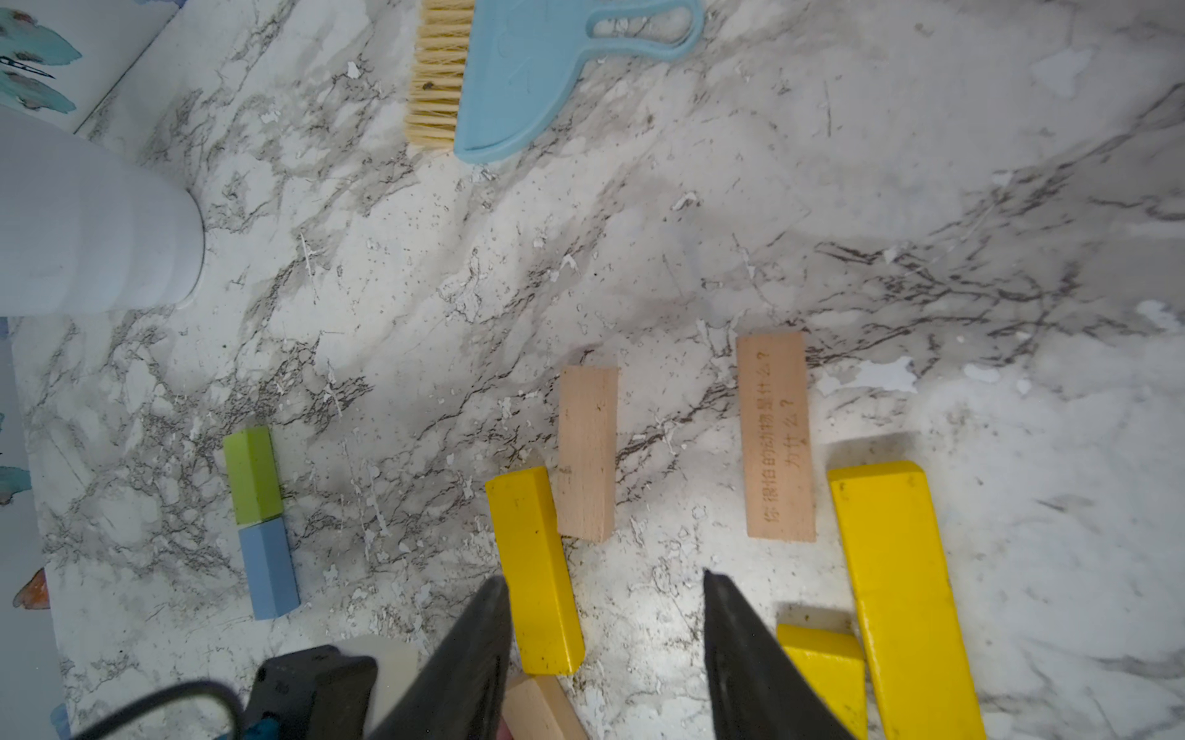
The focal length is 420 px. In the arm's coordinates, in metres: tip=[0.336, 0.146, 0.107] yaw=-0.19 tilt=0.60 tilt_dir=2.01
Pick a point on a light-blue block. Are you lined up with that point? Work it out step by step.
Light-blue block: at (261, 538)
Spot straight below the gripper: (680, 488)
Gap right in the image ≈ -0.280 m
Gap up in the image ≈ -0.058 m
Image right, in the arm's axes = (cos(yaw), sin(yaw)) = (cos(-0.19), sin(-0.19)) = (0.982, -0.189)
Image up, in the arm's axes = (-sin(yaw), cos(yaw)) = (0.189, 0.982)
Move = gap right × image right + gap up × image up = -0.280 × (0.982, -0.189) + (-0.058) × (0.189, 0.982) = (-0.286, -0.004) m
New position = tip + move = (0.336, 0.146) + (-0.286, -0.004) = (0.050, 0.142) m
Length of the move = √((-0.286)² + (-0.004)²) = 0.286 m
Lined up (within 0.02 m)? 0.286 ≥ 0.02, so no
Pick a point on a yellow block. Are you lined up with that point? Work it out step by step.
Yellow block: at (919, 669)
Spot straight below the gripper: (680, 488)
Gap right in the image ≈ 0.086 m
Gap up in the image ≈ -0.047 m
Image right, in the arm's axes = (cos(yaw), sin(yaw)) = (cos(-0.19), sin(-0.19)) = (0.982, -0.189)
Image up, in the arm's axes = (-sin(yaw), cos(yaw)) = (0.189, 0.982)
Move = gap right × image right + gap up × image up = 0.086 × (0.982, -0.189) + (-0.047) × (0.189, 0.982) = (0.076, -0.062) m
New position = tip + move = (0.336, 0.146) + (0.076, -0.062) = (0.412, 0.084) m
Length of the move = √(0.076² + (-0.062)²) = 0.098 m
Lined up (within 0.02 m)? 0.098 ≥ 0.02, so no
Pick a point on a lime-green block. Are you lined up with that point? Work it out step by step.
Lime-green block: at (253, 476)
Spot straight below the gripper: (680, 488)
Gap right in the image ≈ -0.288 m
Gap up in the image ≈ -0.019 m (measured parallel to the ground, though from here the point appears above the landing spot)
Image right, in the arm's axes = (cos(yaw), sin(yaw)) = (cos(-0.19), sin(-0.19)) = (0.982, -0.189)
Image up, in the arm's axes = (-sin(yaw), cos(yaw)) = (0.189, 0.982)
Move = gap right × image right + gap up × image up = -0.288 × (0.982, -0.189) + (-0.019) × (0.189, 0.982) = (-0.286, 0.036) m
New position = tip + move = (0.336, 0.146) + (-0.286, 0.036) = (0.050, 0.182) m
Length of the move = √((-0.286)² + 0.036²) = 0.288 m
Lined up (within 0.02 m)? 0.288 ≥ 0.02, so no
